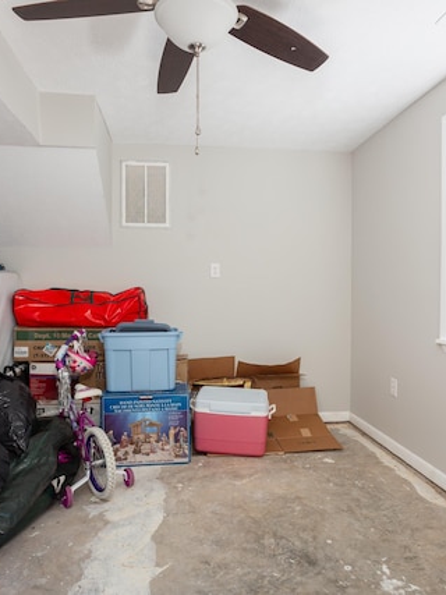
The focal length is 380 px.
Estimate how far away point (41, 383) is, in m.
2.717
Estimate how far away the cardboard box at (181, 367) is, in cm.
282.6
